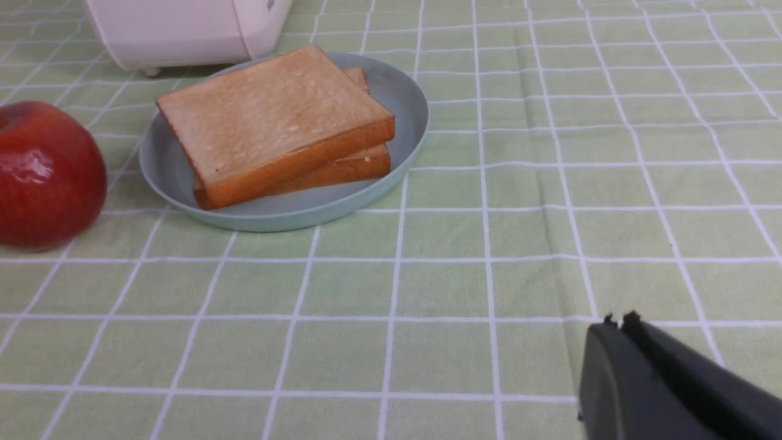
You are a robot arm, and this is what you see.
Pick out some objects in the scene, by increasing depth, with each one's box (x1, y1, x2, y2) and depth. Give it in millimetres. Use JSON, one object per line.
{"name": "red apple", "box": [0, 101, 107, 252], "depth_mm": 287}
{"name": "toasted bread slice", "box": [156, 45, 395, 208], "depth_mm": 330}
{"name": "toasted bread slice", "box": [193, 67, 390, 210], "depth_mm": 333}
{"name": "gray plate", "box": [139, 53, 429, 232], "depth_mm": 355}
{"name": "white toaster", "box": [83, 0, 292, 76], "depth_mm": 411}

